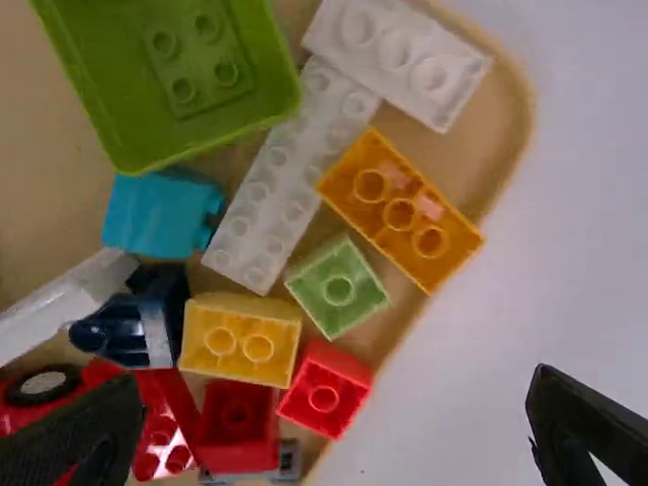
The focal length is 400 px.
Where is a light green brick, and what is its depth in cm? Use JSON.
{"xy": [337, 288], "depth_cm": 16.3}
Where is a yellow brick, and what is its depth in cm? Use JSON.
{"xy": [241, 339], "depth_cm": 16.6}
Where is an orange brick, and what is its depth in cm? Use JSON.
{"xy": [401, 213], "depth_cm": 15.5}
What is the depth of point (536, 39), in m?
0.159
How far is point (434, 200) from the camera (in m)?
0.153
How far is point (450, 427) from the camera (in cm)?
20.8
